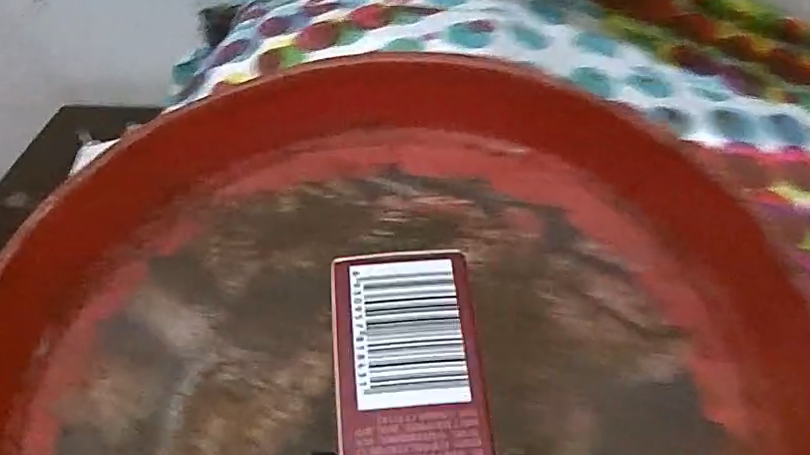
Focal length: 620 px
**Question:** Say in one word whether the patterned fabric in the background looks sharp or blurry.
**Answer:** Blurry

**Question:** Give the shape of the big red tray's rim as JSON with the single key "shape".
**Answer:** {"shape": "round"}

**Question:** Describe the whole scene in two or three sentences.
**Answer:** A dark red box with a printed barcode label is held or resting over a large round red tray whose middle has a worn, brownish surface. Behind the tray is colorful fabric with a dotted pattern, along with a dark surface at the left and a pale wall.

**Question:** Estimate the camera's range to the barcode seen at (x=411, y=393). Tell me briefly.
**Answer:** Estimated at 11.5 centimeters.

